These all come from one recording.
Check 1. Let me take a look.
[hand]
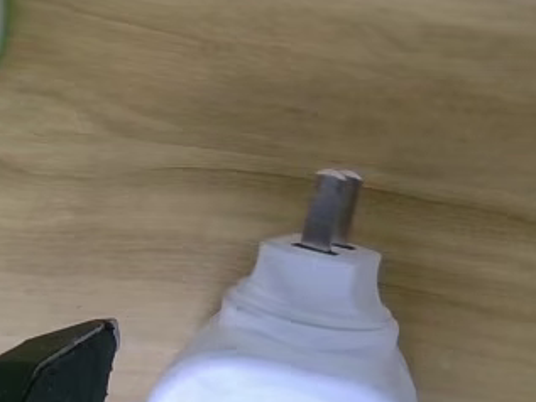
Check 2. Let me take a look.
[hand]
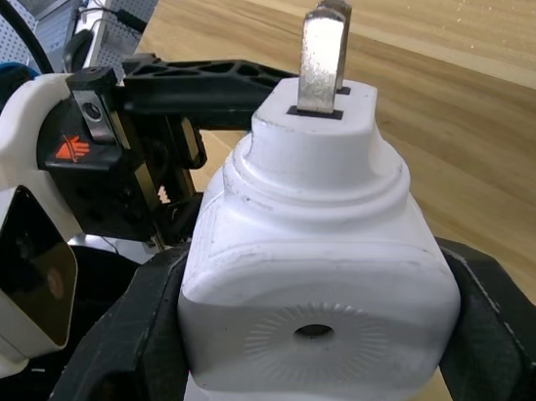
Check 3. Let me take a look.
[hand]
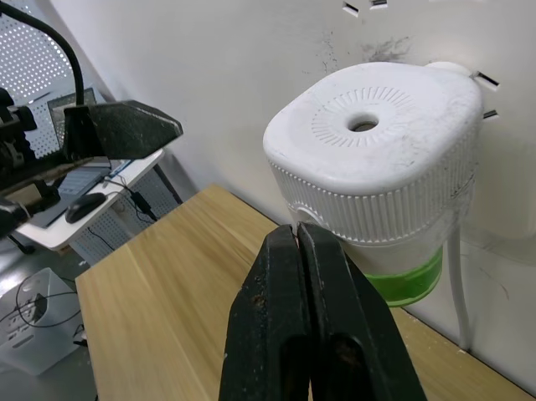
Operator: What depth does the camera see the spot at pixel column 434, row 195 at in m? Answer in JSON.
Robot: {"result_m": 0.082}
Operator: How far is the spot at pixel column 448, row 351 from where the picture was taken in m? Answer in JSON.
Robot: {"result_m": 0.285}
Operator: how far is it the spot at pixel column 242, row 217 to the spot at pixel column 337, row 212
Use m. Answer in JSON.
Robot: {"result_m": 0.480}
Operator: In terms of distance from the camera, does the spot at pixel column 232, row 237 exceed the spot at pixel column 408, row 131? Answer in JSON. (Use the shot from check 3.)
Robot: {"result": true}
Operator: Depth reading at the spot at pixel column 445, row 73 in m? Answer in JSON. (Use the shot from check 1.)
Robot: {"result_m": 0.150}
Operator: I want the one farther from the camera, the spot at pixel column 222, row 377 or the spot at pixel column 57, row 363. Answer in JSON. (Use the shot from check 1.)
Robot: {"result": "spot at pixel column 222, row 377"}
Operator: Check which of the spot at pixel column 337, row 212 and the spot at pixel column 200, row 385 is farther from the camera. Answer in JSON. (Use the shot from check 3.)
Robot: {"result": "spot at pixel column 200, row 385"}
